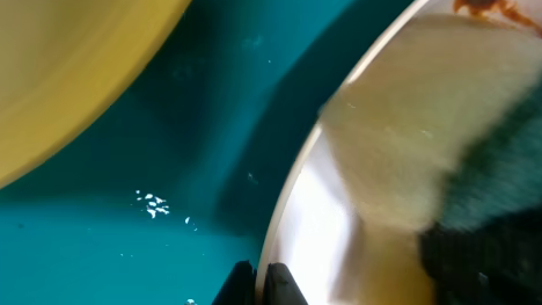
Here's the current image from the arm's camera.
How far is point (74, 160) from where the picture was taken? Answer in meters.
0.089
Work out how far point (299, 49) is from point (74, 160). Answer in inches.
2.4
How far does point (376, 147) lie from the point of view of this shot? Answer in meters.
0.094
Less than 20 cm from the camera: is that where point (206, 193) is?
yes
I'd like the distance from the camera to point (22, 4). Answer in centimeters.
7.1
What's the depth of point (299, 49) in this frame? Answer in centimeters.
8.8
